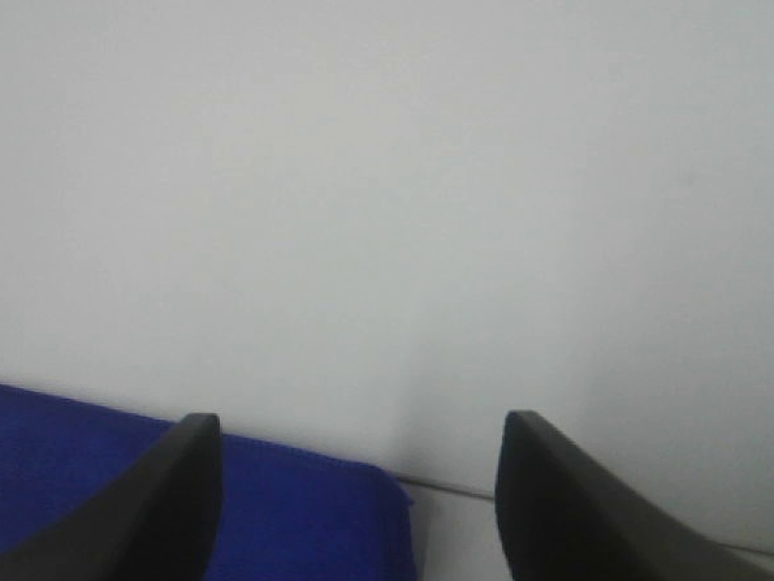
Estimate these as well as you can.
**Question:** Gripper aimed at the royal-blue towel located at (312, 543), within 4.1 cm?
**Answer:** no

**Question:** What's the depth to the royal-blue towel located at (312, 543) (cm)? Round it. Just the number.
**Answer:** 19

